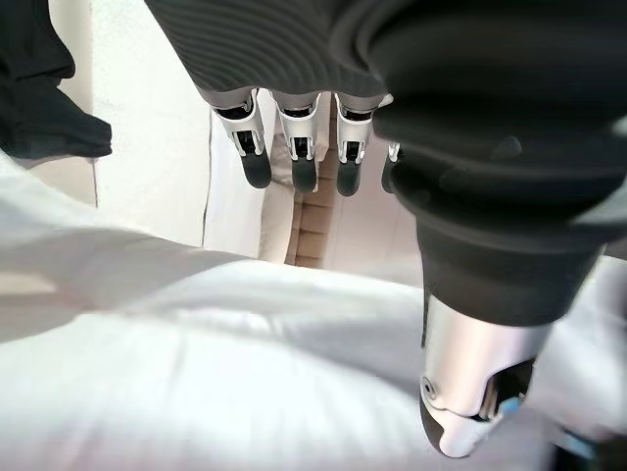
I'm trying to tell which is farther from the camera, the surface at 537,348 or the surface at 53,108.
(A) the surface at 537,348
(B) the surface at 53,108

(B) the surface at 53,108

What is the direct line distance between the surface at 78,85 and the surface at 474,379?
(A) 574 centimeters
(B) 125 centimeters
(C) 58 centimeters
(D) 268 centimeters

(C) 58 centimeters

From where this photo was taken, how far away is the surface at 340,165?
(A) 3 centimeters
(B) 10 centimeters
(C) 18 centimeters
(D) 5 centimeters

(C) 18 centimeters

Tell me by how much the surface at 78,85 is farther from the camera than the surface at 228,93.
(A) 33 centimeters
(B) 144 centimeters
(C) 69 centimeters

(A) 33 centimeters

